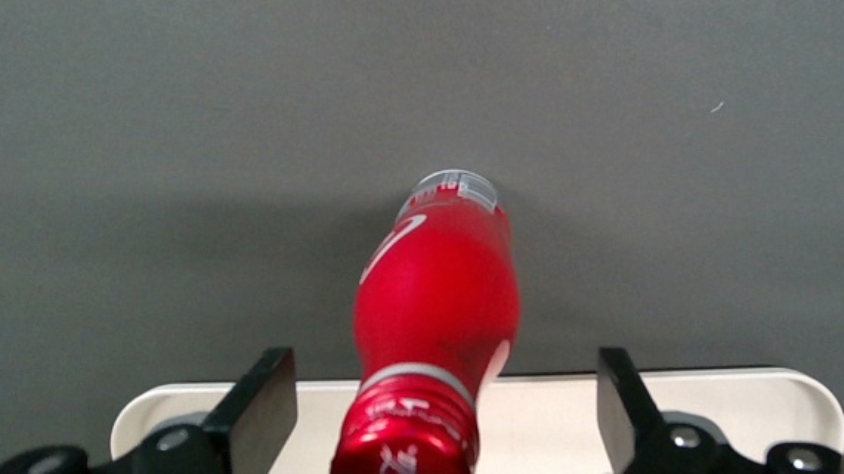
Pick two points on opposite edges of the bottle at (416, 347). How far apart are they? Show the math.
True size ≈ 3.8 cm
Endpoints: (356, 338), (505, 360)
Apparent size = sqrt((505 - 356)^2 + (360 - 338)^2) = 151 px
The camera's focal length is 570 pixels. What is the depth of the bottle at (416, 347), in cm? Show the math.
Distance = focal length * true size / apparent size = 570 * 3.8 / 151 = 14.3 cm
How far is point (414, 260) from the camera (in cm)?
15.1
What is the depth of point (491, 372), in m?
0.140
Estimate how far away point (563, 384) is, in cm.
29.3
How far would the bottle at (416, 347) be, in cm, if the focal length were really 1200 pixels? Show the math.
Distance = focal length * true size / apparent size = 1200 * 3.8 / 151 = 30.2 cm
